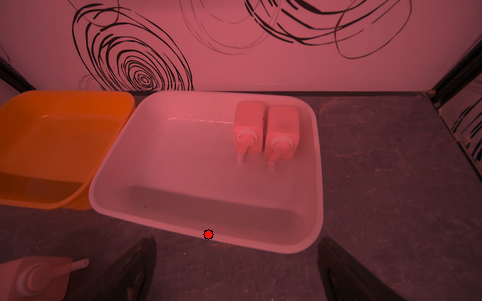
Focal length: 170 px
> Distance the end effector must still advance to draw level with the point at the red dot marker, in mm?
84mm from the fingertips.
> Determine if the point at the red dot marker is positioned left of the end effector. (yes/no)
yes
